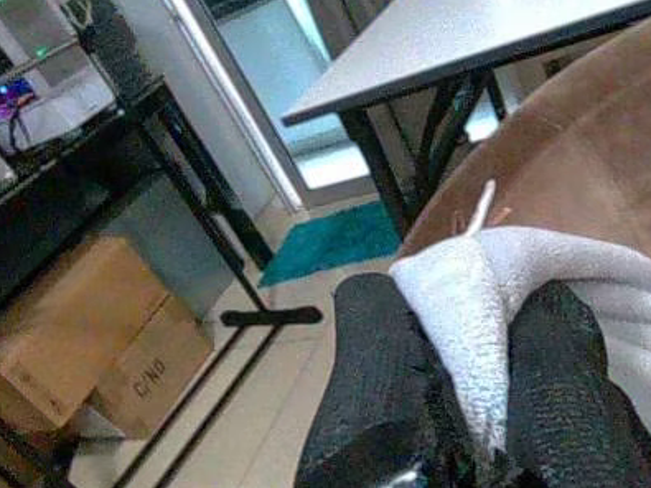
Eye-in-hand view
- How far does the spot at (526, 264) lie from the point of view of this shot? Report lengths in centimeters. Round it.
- Around 9 cm.
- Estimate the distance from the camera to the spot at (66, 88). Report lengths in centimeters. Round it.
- Around 168 cm.
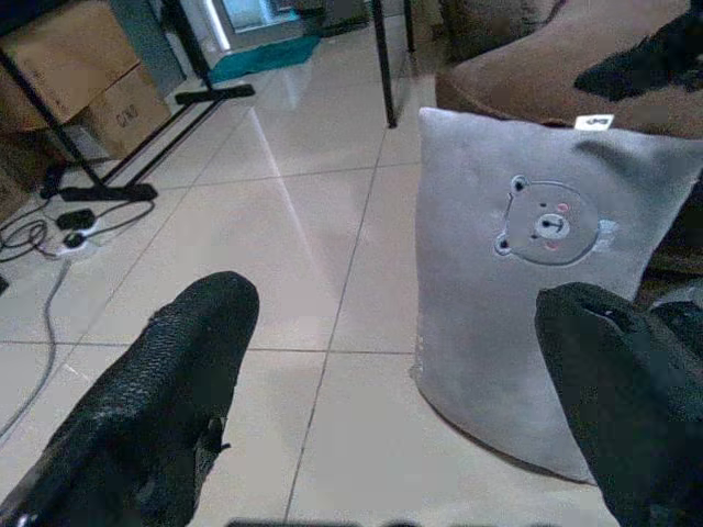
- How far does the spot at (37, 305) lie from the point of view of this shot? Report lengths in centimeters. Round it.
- Around 107 cm.
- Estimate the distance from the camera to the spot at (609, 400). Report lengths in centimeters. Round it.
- Around 8 cm.
